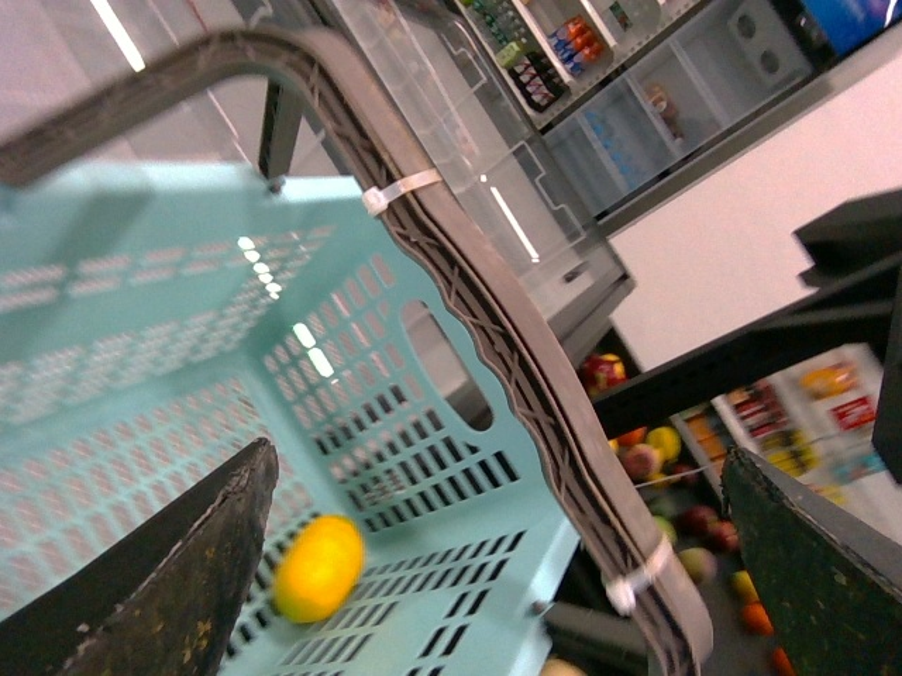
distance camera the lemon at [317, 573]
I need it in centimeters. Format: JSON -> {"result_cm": 37.9}
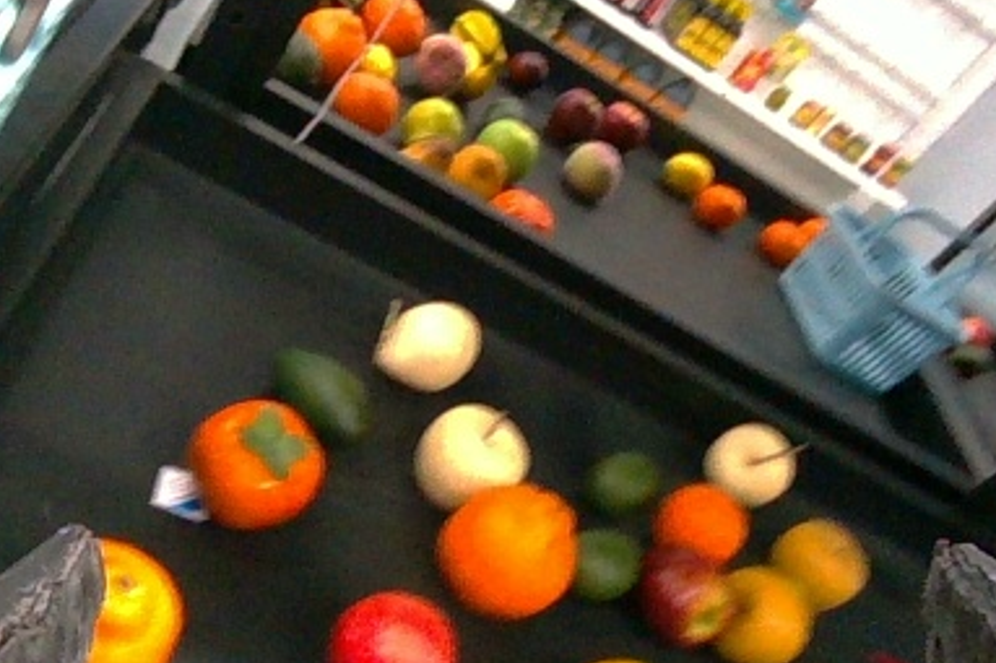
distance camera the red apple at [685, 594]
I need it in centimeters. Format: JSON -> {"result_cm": 83.5}
